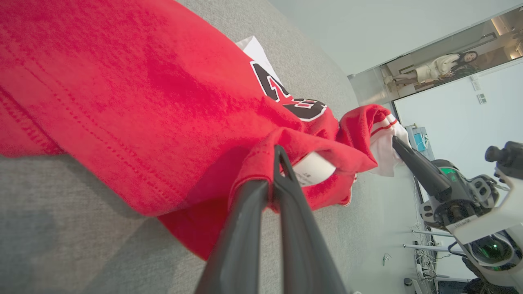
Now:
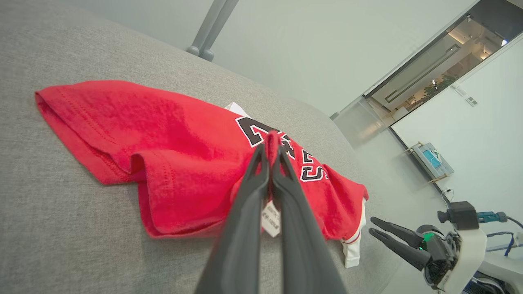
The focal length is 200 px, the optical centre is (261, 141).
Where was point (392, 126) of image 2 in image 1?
[395, 101]
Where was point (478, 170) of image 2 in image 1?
[456, 164]
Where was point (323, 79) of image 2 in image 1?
[353, 32]
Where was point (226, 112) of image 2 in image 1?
[243, 51]
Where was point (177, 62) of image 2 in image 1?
out of view
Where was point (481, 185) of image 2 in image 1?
hidden
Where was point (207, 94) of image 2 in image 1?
[217, 13]
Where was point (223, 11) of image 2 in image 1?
out of view
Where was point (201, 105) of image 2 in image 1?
[205, 30]
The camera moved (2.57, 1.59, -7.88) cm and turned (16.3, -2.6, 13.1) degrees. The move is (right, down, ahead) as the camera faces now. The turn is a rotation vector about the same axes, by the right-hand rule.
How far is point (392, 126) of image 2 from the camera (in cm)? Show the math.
In image 1: (395, 101)
Lens distortion: small
With the camera's turn undone = (395, 101) rotated by (-16.3, 2.6, -13.1) degrees = (397, 128)
Shift in x = 397 - 392 = 5 px, too small to triangulate
Depth by eye: about 333.4 cm
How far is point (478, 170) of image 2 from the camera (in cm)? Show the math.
In image 1: (456, 164)
Lens distortion: too large to triangulate
Depth by eye: about 245.8 cm
